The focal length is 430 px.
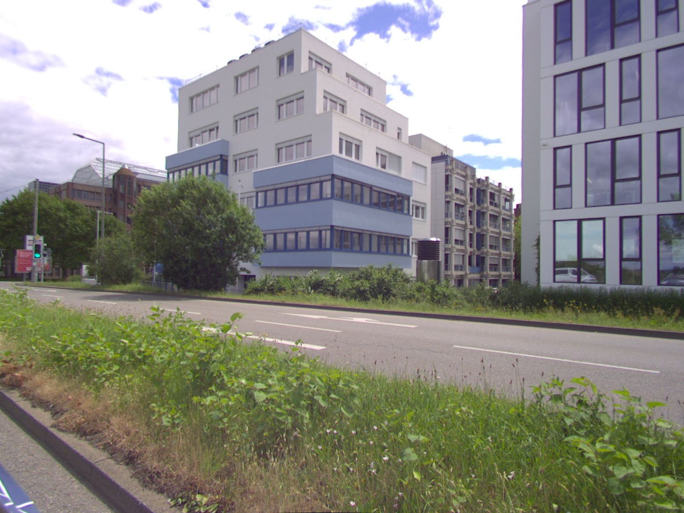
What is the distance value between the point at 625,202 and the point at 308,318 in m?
16.0

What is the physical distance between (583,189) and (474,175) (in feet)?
185

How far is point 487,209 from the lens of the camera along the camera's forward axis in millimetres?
68943

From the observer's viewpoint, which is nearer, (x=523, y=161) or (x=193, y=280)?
(x=193, y=280)

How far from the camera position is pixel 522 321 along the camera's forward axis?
10508mm

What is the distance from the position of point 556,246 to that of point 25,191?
3059 inches

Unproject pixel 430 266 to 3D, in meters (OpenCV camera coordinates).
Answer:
(4.86, 0.55, 23.62)

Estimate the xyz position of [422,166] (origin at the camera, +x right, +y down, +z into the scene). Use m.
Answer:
(8.12, -8.84, 43.66)

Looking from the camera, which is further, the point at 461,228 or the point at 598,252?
the point at 461,228

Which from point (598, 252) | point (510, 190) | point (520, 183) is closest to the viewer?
point (598, 252)

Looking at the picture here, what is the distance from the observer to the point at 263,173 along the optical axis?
35.7m

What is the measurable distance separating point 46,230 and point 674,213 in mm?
74860

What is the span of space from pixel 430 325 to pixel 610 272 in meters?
13.5

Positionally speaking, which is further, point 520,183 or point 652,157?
point 520,183

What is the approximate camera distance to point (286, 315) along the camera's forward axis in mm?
12904

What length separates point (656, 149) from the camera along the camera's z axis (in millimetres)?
18750

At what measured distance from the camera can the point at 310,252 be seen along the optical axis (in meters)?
32.0

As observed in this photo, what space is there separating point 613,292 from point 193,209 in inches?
768

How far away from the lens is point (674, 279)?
1837 cm

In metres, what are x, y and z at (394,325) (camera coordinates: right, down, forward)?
(1.29, 1.66, 10.52)

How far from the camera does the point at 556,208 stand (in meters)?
21.4

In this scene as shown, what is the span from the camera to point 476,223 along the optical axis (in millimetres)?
69092

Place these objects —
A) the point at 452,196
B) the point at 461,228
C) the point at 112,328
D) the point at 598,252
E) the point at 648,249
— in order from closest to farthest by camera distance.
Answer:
the point at 112,328
the point at 648,249
the point at 598,252
the point at 452,196
the point at 461,228
